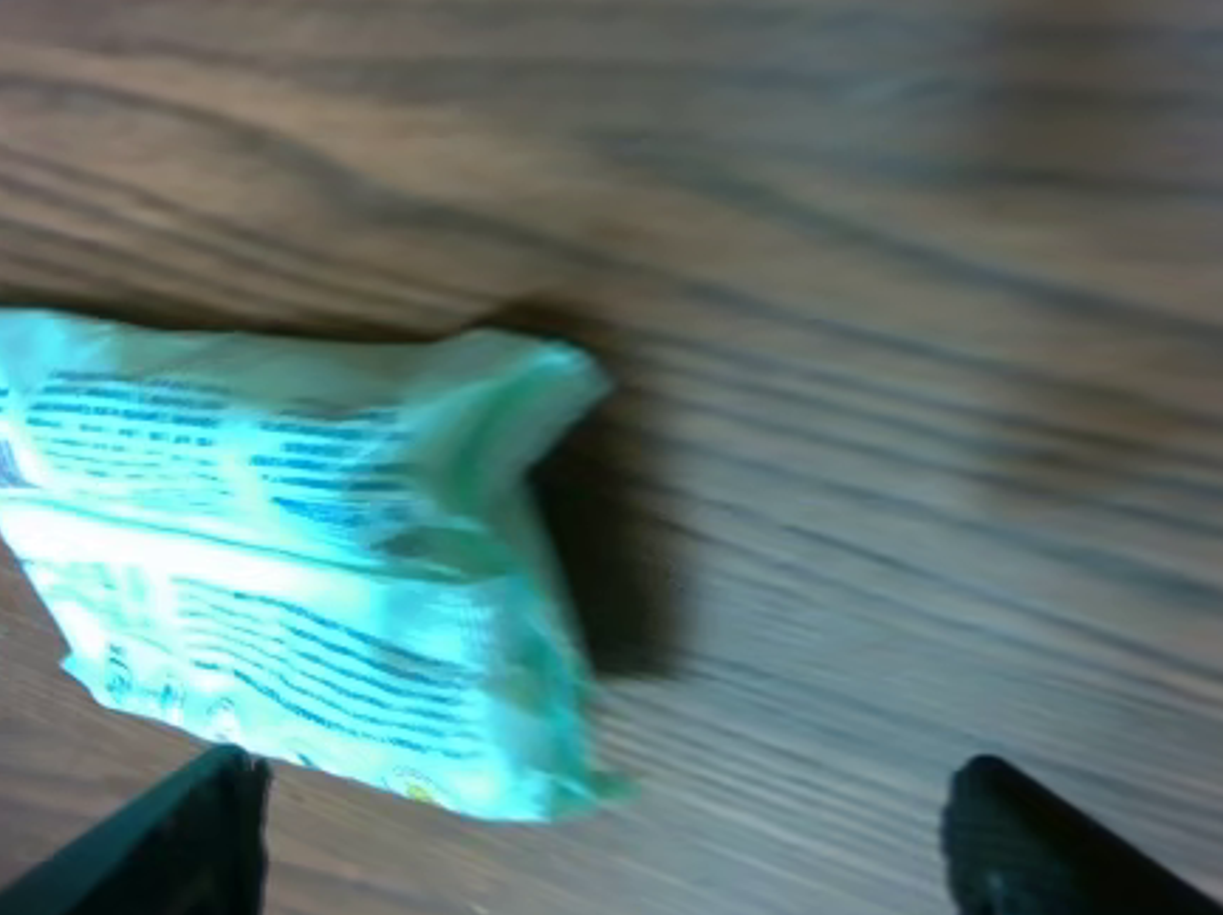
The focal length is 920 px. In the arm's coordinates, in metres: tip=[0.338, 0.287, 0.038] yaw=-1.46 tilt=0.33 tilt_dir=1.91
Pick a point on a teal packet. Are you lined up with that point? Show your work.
Teal packet: at (255, 492)
Going straight down, the gripper lands at: (729, 570)
Gap right in the picture: about -0.057 m
Gap up in the picture: about 0.016 m
Picture right, in the arm's axes = (cos(yaw), sin(yaw)) = (cos(-1.46), sin(-1.46)) = (0.111, -0.994)
Picture up, in the arm's axes = (-sin(yaw), cos(yaw)) = (0.994, 0.111)
Move = gap right * picture right + gap up * picture up = -0.057 * (0.111, -0.994) + 0.016 * (0.994, 0.111) = (0.010, 0.058) m
Target = tip + move = (0.338, 0.287) + (0.010, 0.058) = (0.348, 0.345) m
Distance to move = sqrt(0.010^2 + 0.058^2) = 0.059 m
Lined up (within 0.02 m)? 0.059 >= 0.02, so no
